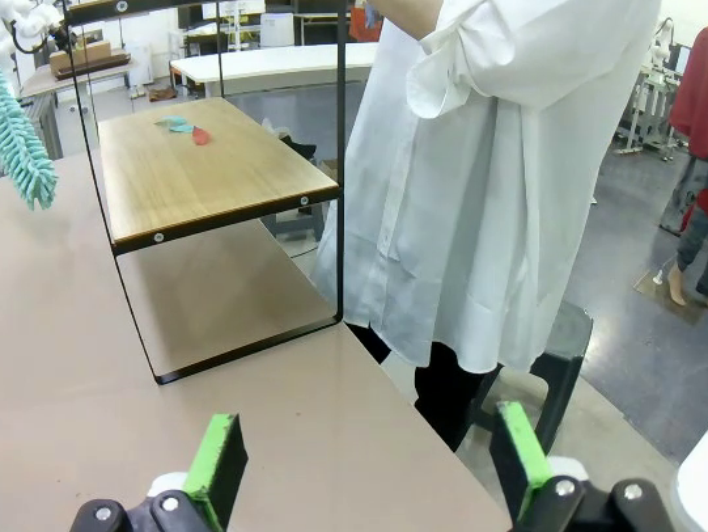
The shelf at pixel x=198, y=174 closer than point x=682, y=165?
yes
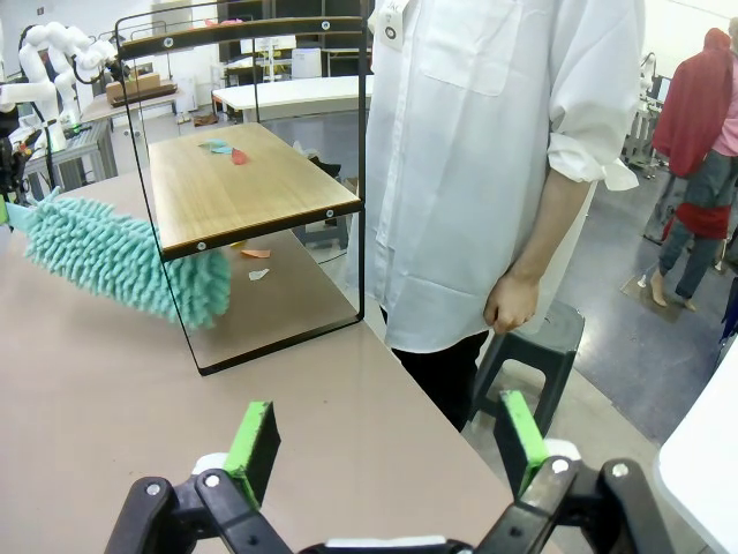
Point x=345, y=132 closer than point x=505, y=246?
no
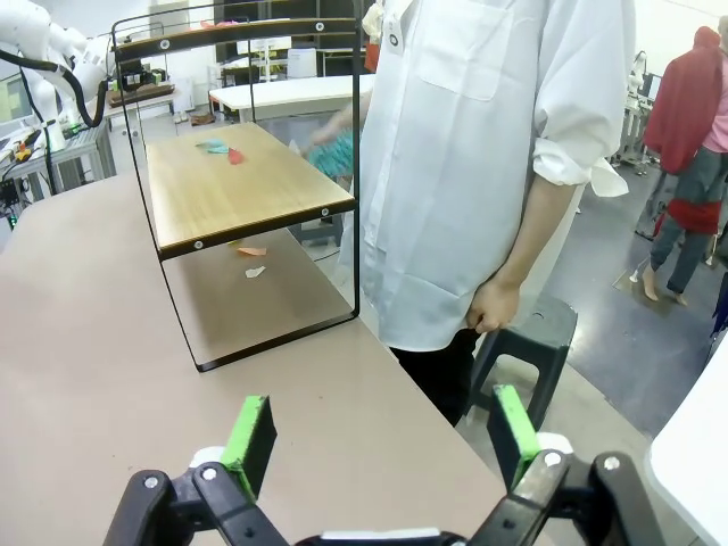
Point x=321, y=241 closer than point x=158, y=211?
no
